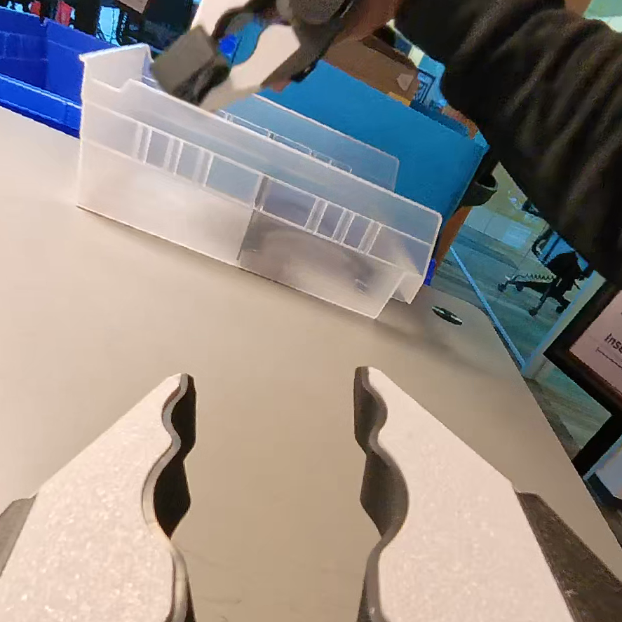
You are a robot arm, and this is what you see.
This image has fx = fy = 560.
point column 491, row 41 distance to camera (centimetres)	47
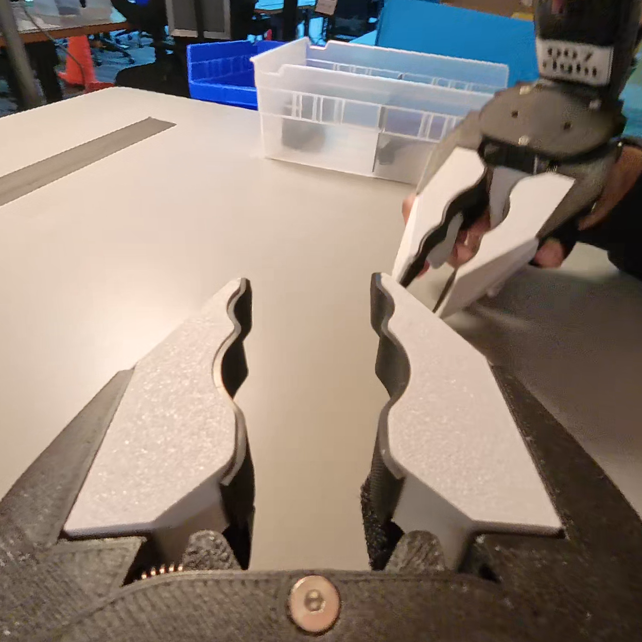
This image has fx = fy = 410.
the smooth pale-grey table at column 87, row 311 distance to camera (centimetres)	27
